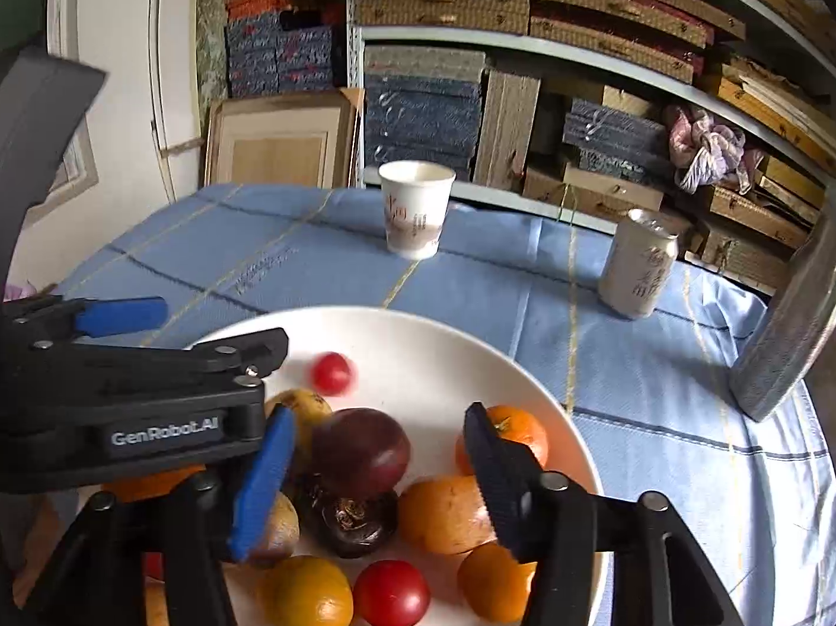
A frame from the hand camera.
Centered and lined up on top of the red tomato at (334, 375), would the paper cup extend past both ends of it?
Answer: yes
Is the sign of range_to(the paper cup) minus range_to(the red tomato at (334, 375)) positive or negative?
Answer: positive
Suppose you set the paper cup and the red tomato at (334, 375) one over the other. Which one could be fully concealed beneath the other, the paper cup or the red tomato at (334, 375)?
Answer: the red tomato
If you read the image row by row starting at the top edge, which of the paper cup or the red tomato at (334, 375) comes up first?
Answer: the paper cup
